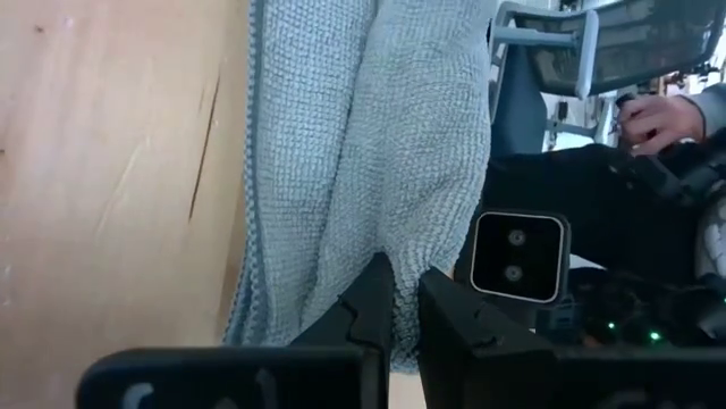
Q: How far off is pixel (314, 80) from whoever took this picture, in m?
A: 0.120
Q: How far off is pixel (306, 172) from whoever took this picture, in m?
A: 0.117
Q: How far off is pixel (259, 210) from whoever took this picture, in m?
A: 0.113
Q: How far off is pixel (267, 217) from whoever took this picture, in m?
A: 0.113
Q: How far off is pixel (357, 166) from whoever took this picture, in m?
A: 0.120
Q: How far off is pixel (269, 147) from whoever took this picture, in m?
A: 0.112
